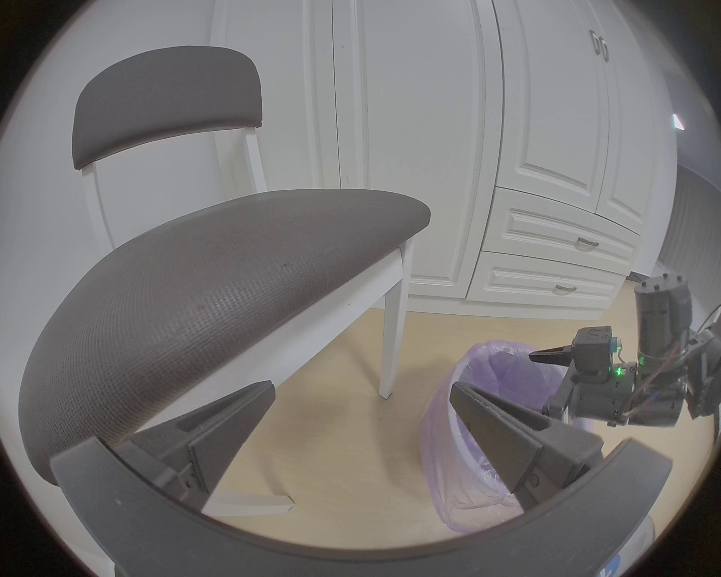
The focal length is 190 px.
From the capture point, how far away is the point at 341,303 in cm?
15.9

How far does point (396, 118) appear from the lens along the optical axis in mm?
357

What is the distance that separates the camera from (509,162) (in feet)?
1.159

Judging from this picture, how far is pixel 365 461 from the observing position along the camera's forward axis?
0.319m

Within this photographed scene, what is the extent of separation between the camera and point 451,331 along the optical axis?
0.606 m

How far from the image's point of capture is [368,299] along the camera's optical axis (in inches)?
7.45

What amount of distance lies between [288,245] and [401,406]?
1.535ft

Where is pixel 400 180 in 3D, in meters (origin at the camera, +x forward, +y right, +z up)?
(0.443, 0.102, 0.273)

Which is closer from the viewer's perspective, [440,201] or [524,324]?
[440,201]

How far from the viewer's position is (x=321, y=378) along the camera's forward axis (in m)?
0.491

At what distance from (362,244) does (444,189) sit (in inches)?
17.50

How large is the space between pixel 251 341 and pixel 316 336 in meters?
0.072

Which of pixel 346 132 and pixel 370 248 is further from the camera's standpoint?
pixel 346 132

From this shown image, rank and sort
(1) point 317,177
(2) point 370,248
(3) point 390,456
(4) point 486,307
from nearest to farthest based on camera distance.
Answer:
1. (2) point 370,248
2. (3) point 390,456
3. (1) point 317,177
4. (4) point 486,307

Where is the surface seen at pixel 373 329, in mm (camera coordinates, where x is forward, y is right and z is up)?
(638, 45, -133)

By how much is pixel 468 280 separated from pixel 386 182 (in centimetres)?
38.7

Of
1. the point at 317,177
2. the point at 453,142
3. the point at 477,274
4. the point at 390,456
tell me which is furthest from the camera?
the point at 477,274

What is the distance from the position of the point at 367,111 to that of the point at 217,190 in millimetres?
684

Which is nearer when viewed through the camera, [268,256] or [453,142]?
[268,256]

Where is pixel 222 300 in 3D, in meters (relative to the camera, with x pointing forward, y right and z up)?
(0.062, -0.050, -0.004)

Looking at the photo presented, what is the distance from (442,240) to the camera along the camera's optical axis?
51.4 cm

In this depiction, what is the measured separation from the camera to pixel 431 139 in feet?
1.213

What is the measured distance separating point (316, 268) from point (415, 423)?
45.5 cm
